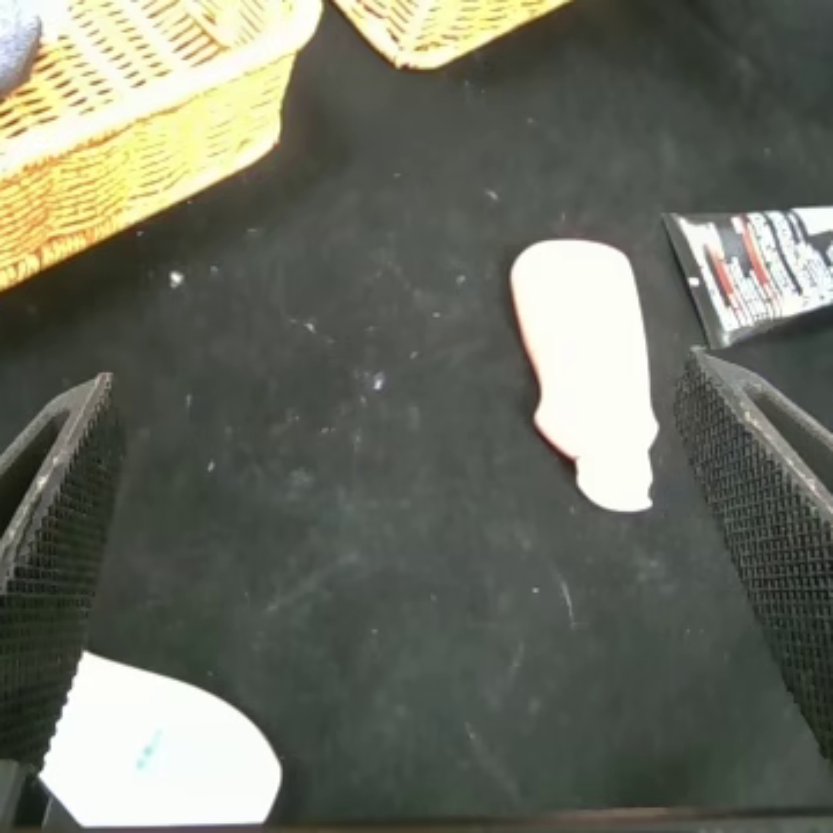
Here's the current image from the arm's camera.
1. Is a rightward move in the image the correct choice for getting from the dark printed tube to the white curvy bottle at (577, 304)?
no
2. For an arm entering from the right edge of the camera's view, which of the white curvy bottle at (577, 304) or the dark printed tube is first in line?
the dark printed tube
